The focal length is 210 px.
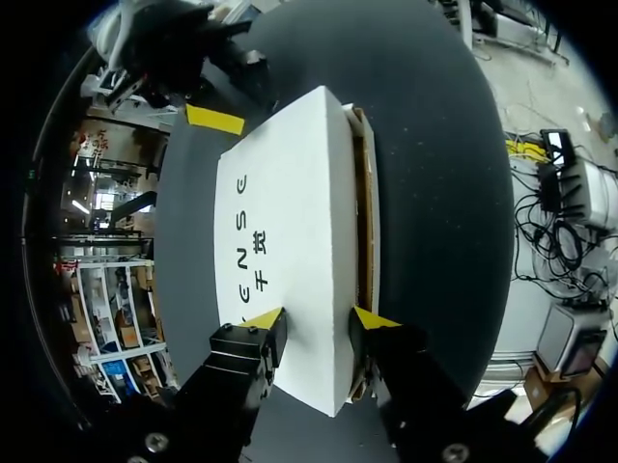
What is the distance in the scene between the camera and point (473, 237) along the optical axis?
0.357 ft

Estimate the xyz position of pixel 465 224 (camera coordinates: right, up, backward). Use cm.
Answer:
(10.1, 1.0, -11.2)

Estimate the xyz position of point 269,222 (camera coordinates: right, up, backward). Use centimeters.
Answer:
(-3.0, 1.0, -12.6)

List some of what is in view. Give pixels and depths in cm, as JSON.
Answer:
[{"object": "box", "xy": [289, 223], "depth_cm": 11.5}]

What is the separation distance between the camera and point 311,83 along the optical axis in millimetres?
181

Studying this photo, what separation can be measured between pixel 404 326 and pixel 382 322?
11mm

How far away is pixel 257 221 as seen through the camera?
5.32 inches

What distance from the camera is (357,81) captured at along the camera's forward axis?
15.2 centimetres

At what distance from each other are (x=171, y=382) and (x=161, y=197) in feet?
10.218

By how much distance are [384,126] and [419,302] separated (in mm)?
139

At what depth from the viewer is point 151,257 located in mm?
1875

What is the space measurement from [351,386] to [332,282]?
8.7 centimetres

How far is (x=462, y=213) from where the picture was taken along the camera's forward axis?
11.3 cm

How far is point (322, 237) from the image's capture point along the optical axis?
0.101 meters

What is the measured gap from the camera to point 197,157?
1.019 feet

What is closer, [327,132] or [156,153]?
[327,132]

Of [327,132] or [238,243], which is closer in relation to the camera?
[327,132]

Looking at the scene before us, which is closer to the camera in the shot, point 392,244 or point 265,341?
point 265,341
